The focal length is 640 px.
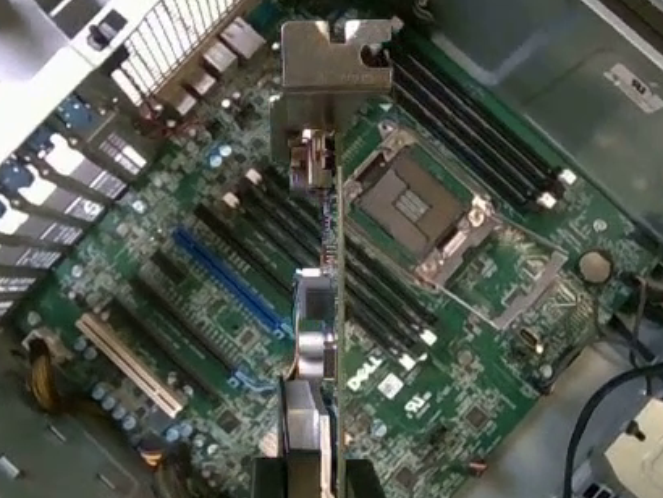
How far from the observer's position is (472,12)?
371mm

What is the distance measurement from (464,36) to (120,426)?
1.072ft

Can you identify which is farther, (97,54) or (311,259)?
(311,259)

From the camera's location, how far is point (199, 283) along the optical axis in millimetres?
406

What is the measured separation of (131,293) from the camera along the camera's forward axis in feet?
1.321

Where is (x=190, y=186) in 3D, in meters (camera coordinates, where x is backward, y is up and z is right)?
(-0.410, 0.041, -0.093)

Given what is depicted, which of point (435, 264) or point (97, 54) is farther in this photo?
point (435, 264)

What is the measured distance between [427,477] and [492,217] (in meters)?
0.167

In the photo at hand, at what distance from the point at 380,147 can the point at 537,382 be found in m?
0.175

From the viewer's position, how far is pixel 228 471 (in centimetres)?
39.8

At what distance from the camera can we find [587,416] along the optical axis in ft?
1.225

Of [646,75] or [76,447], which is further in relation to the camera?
[76,447]

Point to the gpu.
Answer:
(314, 325)

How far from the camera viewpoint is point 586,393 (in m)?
0.427

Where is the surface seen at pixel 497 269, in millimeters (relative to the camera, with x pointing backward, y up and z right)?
(-418, -13, 104)

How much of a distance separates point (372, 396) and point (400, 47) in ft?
0.745

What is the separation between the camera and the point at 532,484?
419 mm

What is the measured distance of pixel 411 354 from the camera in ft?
1.314
